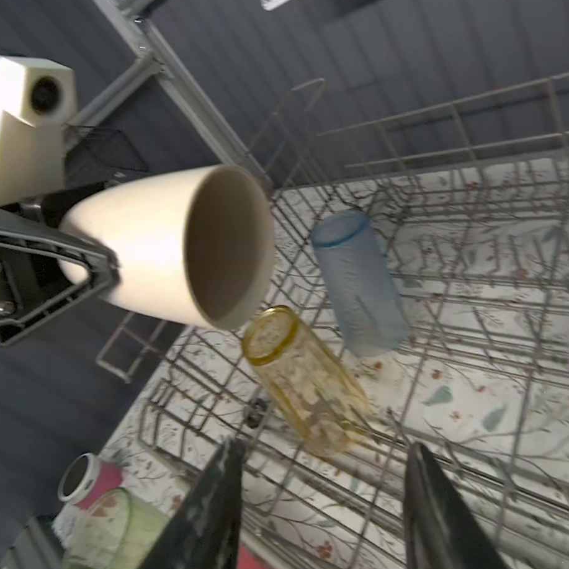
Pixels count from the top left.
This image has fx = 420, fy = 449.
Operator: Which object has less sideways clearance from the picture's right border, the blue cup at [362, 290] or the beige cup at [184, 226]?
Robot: the blue cup
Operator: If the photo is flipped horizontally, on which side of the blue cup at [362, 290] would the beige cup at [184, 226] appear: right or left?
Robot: right
